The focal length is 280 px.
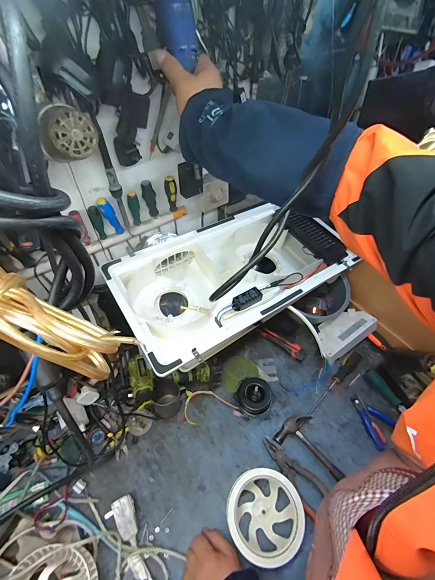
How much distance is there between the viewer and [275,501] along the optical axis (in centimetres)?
57.4

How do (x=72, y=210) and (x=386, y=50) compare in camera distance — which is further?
(x=386, y=50)

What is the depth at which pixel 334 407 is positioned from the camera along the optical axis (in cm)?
70.5

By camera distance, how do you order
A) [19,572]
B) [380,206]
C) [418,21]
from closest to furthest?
[380,206] → [19,572] → [418,21]

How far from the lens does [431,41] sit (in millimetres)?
763

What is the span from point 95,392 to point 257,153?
0.641 m

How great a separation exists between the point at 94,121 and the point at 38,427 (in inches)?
22.74

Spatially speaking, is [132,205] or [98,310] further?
[98,310]

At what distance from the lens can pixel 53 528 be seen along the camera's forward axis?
57.4cm

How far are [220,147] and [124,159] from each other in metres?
0.316

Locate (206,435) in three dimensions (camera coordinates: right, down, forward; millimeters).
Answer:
(-25, 353, 681)

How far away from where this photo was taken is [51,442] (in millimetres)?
618

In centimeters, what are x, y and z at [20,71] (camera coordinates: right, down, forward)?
(-7.6, -8.4, 10.6)

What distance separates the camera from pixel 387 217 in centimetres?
25.1

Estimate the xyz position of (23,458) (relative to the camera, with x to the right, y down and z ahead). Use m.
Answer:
(-0.440, 0.382, 0.647)

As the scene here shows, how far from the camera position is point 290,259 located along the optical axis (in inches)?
32.73

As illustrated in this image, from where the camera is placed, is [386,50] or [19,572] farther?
[386,50]

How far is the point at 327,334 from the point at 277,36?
0.737 m

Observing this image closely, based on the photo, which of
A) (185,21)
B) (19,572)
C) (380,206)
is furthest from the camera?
(19,572)

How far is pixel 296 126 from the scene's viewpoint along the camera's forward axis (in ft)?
0.991

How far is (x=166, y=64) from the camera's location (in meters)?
0.388

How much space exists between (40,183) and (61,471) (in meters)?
0.728

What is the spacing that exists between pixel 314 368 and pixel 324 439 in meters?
0.178
